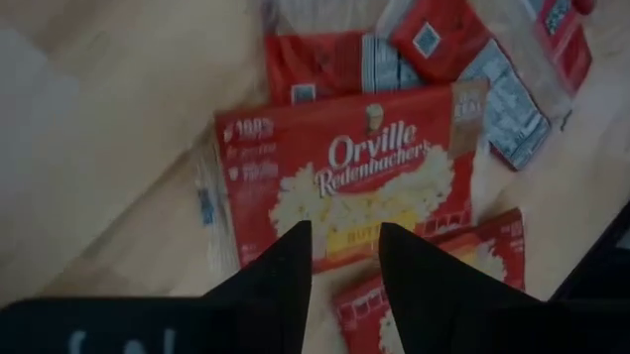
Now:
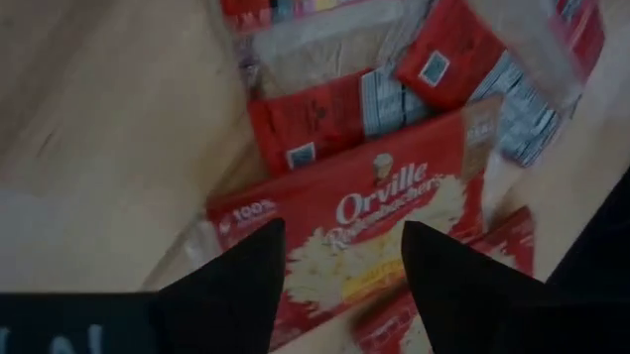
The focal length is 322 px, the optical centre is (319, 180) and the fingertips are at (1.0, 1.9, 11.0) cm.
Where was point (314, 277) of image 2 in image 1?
[301, 216]
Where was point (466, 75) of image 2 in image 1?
[455, 54]
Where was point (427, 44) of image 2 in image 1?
[420, 14]
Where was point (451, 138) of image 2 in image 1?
[440, 108]
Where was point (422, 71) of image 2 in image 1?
[415, 39]
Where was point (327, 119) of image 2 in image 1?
[330, 66]
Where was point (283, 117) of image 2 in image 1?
[292, 54]
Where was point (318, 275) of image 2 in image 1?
[306, 215]
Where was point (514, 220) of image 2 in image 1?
[504, 219]
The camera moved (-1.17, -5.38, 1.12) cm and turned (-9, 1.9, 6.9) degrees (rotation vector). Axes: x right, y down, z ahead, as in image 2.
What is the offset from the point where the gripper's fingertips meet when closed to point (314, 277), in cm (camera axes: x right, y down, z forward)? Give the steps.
In image 1: (301, 216)
Lens distortion: small
Corrected for the turn = (301, 216) rotated by (9, -1.9, -6.9) degrees = (292, 168)
Shift in y = 168 - 277 = -109 px
Pixels from centre = 168 - 180 = -12 px
Depth = (focal length · move down - pixels from centre · move ahead) / shift = (322 · (-5.38) - (-12) · 1.12) / (-109) = (-1732.36 - (-13.44)) / (-109) = -1718.92 / (-109) = 15.8 cm
Right of the camera = (x - centre x) · depth / focal length = (314 - 319) · 15.8 / 322 = -0.2 cm
Down from the camera = (y - centre y) · depth / focal length = (277 - 180) · 15.8 / 322 = 4.8 cm
From the fingertips = (right, down, depth) - fingertips = (-0.2, 4.8, 15.8) - (1.0, 1.9, 11.0) = (-1.2, 2.9, 4.8) cm
Would the fingertips close on that exact spot? no
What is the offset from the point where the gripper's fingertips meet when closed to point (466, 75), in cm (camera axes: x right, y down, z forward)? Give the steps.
In image 1: (455, 54)
Lens distortion: small
Corrected for the turn = (455, 54) rotated by (9, -1.9, -6.9) degrees = (433, -23)
Shift in y = -23 - 75 = -98 px
Pixels from centre = -23 - 180 = -203 px
Depth = (focal length · move down - pixels from centre · move ahead) / shift = (322 · (-5.38) - (-203) · 1.12) / (-98) = (-1732.36 - (-227.36)) / (-98) = -1505 / (-98) = 15.4 cm
Right of the camera = (x - centre x) · depth / focal length = (466 - 319) · 15.4 / 322 = 7.0 cm
Down from the camera = (y - centre y) · depth / focal length = (75 - 180) · 15.4 / 322 = -5.0 cm
From the fingertips = (right, down, depth) - fingertips = (7.0, -5.0, 15.4) - (1.0, 1.9, 11.0) = (6.0, -6.9, 4.4) cm
Would the fingertips close on that exact spot? no
